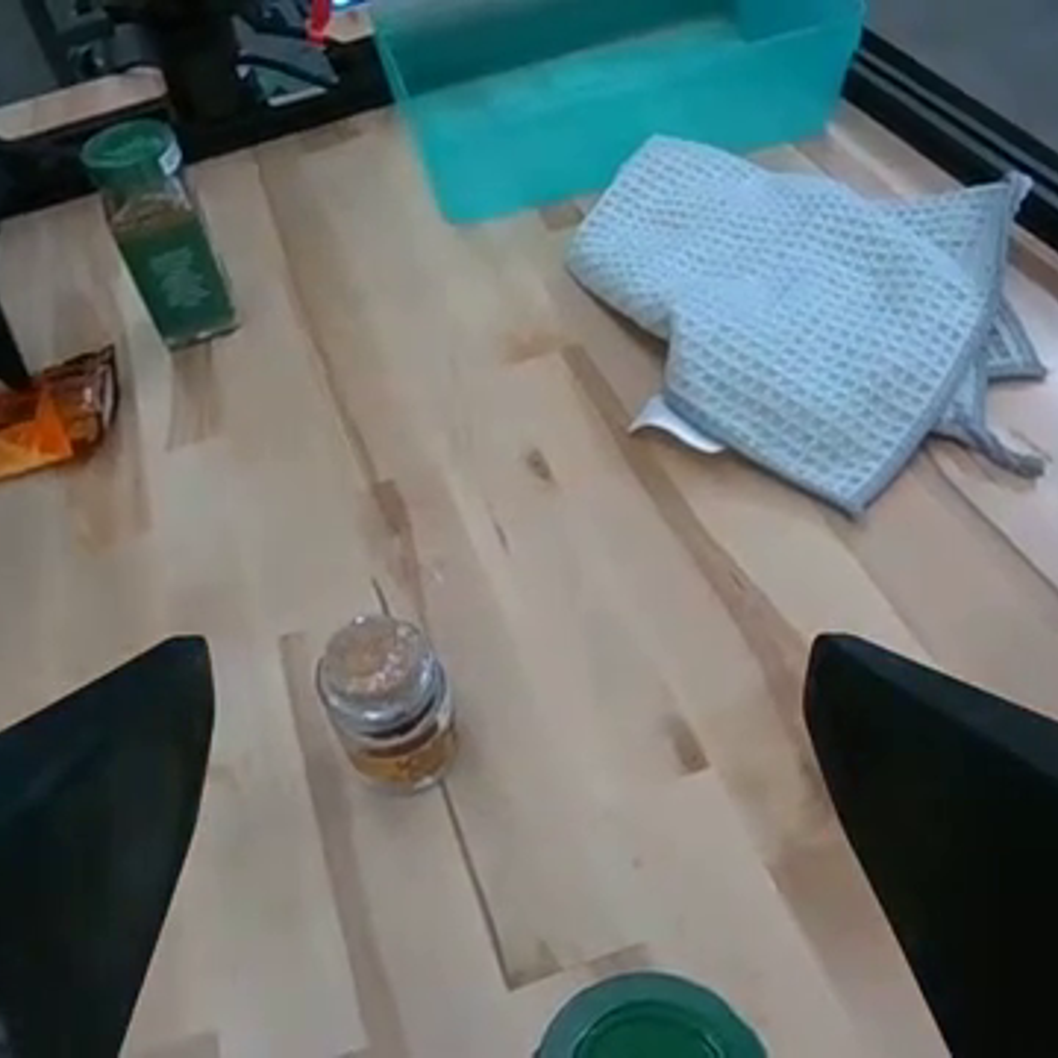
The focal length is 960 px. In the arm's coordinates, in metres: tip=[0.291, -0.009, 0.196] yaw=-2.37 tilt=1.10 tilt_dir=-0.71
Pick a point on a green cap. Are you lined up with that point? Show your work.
Green cap: pixel (645, 1015)
Spot straight below the gripper: (597, 971)
Gap right in the image: about 0.008 m
Gap up in the image: about -0.009 m
Image right, in the arm's axes = (cos(yaw), sin(yaw)) = (cos(-2.37), sin(-2.37)) = (-0.717, -0.697)
Image up, in the arm's axes = (-sin(yaw), cos(yaw)) = (0.697, -0.717)
Move = gap right * image right + gap up * image up = 0.008 * (-0.717, -0.697) + (-0.009) * (0.697, -0.717) = (-0.012, 0.001) m
Target = tip + move = (0.291, -0.009) + (-0.012, 0.001) = (0.279, -0.008) m
Length of the move = sqrt((-0.012)^2 + 0.001^2) = 0.012 m
Lined up (within 0.02 m)? 0.012 < 0.02, so yes
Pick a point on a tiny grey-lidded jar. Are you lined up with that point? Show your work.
Tiny grey-lidded jar: pixel (383, 689)
Spot straight below the gripper: (597, 971)
Gap right in the image: about -0.059 m
Gap up in the image: about 0.099 m
Image right, in the arm's axes = (cos(yaw), sin(yaw)) = (cos(-2.37), sin(-2.37)) = (-0.717, -0.697)
Image up, in the arm's axes = (-sin(yaw), cos(yaw)) = (0.697, -0.717)
Move = gap right * image right + gap up * image up = -0.059 * (-0.717, -0.697) + 0.099 * (0.697, -0.717) = (0.111, -0.030) m
Target = tip + move = (0.291, -0.009) + (0.111, -0.030) = (0.402, -0.039) m
Length of the move = sqrt(0.111^2 + (-0.030)^2) = 0.115 m
Lined up (within 0.02 m)? 0.115 >= 0.02, so no
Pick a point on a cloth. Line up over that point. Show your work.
Cloth: pixel (815, 292)
Spot straight below the gripper: (597, 971)
Gap right in the image: about 0.125 m
Gap up in the image: about 0.302 m
Image right, in the arm's axes = (cos(yaw), sin(yaw)) = (cos(-2.37), sin(-2.37)) = (-0.717, -0.697)
Image up, in the arm's axes = (-sin(yaw), cos(yaw)) = (0.697, -0.717)
Move = gap right * image right + gap up * image up = 0.125 * (-0.717, -0.697) + 0.302 * (0.697, -0.717) = (0.121, -0.304) m
Target = tip + move = (0.291, -0.009) + (0.121, -0.304) = (0.412, -0.313) m
Length of the move = sqrt(0.121^2 + (-0.304)^2) = 0.327 m
Already lined up (within 0.02 m)? 0.327 >= 0.02, so no
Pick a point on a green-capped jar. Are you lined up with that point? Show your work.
Green-capped jar: pixel (130, 157)
Spot straight below the gripper: (597, 971)
Gap right in the image: about -0.178 m
Gap up in the image: about 0.366 m
Image right, in the arm's axes = (cos(yaw), sin(yaw)) = (cos(-2.37), sin(-2.37)) = (-0.717, -0.697)
Image up, in the arm's axes = (-sin(yaw), cos(yaw)) = (0.697, -0.717)
Move = gap right * image right + gap up * image up = -0.178 * (-0.717, -0.697) + 0.366 * (0.697, -0.717) = (0.383, -0.138) m
Target = tip + move = (0.291, -0.009) + (0.383, -0.138) = (0.674, -0.147) m
Length of the move = sqrt(0.383^2 + (-0.138)^2) = 0.407 m
Lined up (within 0.02 m)? 0.407 >= 0.02, so no
